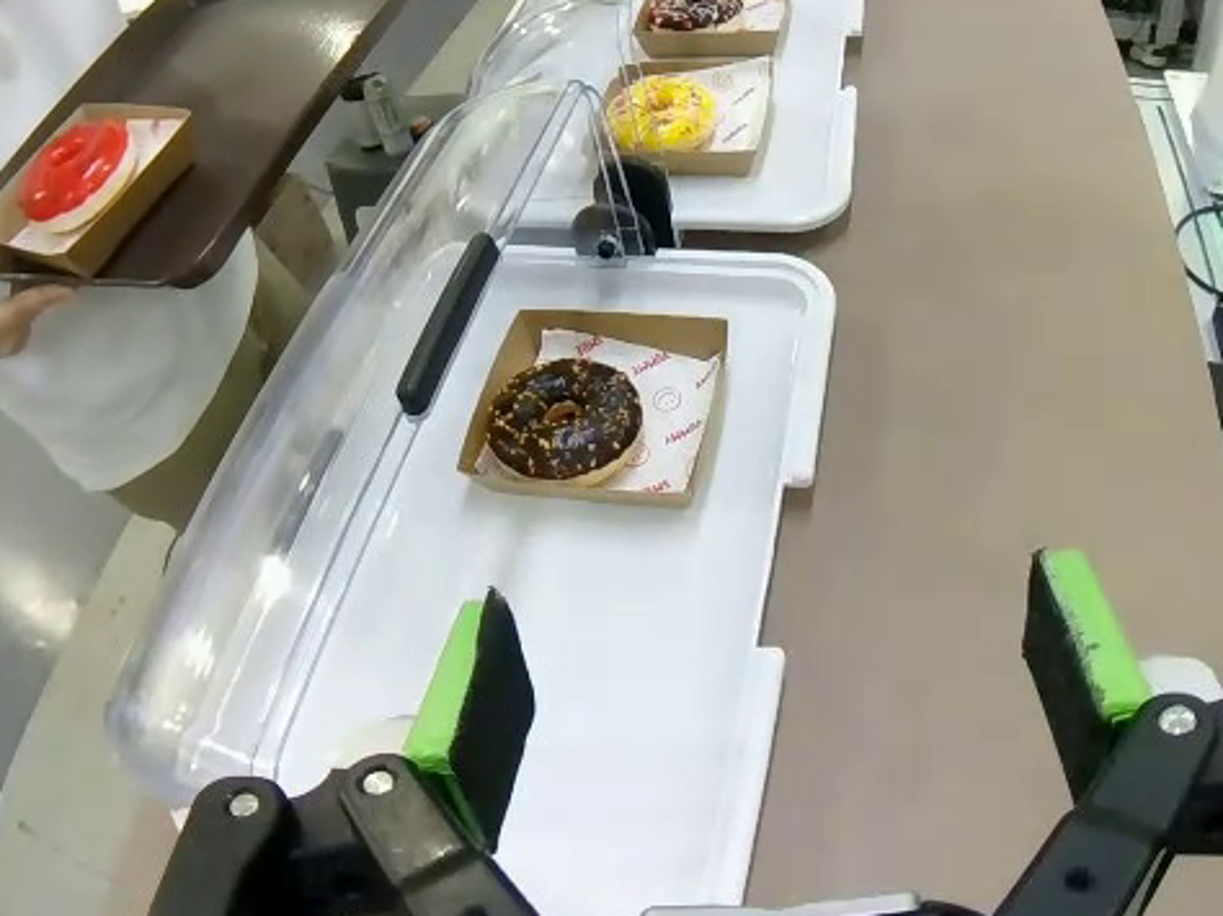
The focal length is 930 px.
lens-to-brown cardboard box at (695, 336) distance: 23.3 inches
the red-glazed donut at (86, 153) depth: 19.1 inches
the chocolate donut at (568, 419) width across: 3.6 inches
